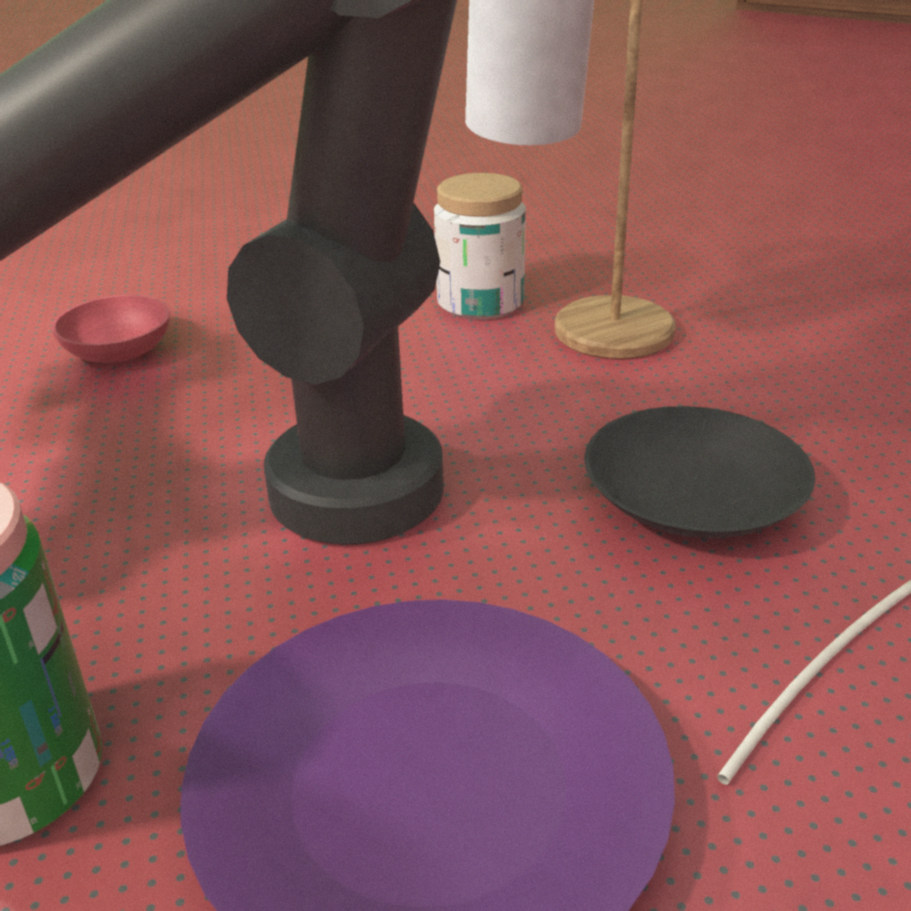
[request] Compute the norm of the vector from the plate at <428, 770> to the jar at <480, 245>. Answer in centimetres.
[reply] Approx. 49.3 cm.
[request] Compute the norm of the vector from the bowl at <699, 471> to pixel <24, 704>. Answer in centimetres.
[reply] Approx. 44.0 cm.
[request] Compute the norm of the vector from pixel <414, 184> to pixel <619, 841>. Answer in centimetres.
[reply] Approx. 34.1 cm.
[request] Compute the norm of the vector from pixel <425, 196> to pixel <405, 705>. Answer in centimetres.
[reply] Approx. 78.0 cm.
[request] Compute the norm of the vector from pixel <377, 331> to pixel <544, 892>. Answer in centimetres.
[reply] Approx. 29.8 cm.
